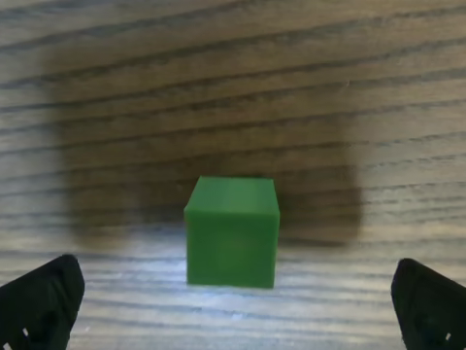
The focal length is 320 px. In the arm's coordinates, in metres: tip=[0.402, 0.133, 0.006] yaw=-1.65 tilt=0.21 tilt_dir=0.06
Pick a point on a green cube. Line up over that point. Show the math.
Green cube: pixel (232, 231)
Going straight down, the gripper lands at: (232, 276)
Error right in the picture ≈ 0.000 m
Error up in the picture ≈ 0.018 m
Picture right, in the arm's axes = (cos(yaw), sin(yaw)) = (cos(-1.65), sin(-1.65)) = (-0.079, -0.997)
Picture up, in the arm's axes = (-sin(yaw), cos(yaw)) = (0.997, -0.079)
Move = error right * picture right + error up * picture up = 0.000 * (-0.079, -0.997) + 0.018 * (0.997, -0.079) = (0.018, -0.001) m
New position = tip + move = (0.402, 0.133) + (0.018, -0.001) = (0.420, 0.132) m
Length of the move = sqrt(0.018^2 + (-0.001)^2) = 0.018 m
Lined up before moving (within 0.02 m)? 0.018 < 0.02, so yes
